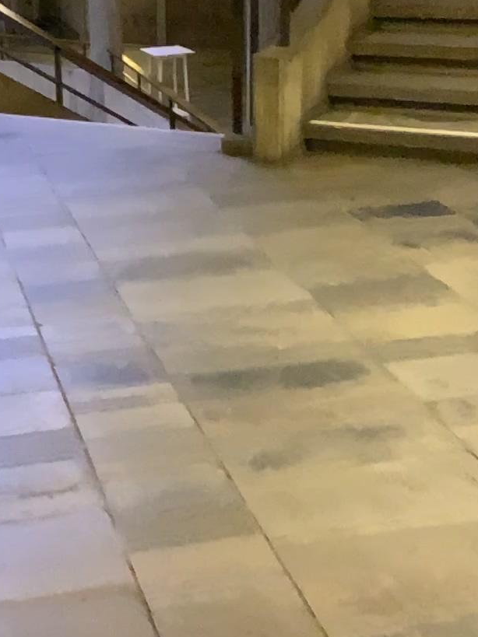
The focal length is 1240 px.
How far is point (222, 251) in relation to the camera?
14.5 feet

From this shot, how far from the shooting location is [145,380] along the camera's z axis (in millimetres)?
3429

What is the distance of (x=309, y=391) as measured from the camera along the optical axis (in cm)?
338

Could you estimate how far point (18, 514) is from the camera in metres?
2.78

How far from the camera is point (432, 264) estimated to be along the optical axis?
14.1ft

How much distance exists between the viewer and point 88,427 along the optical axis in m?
3.17

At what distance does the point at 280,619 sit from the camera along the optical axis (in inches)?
95.4
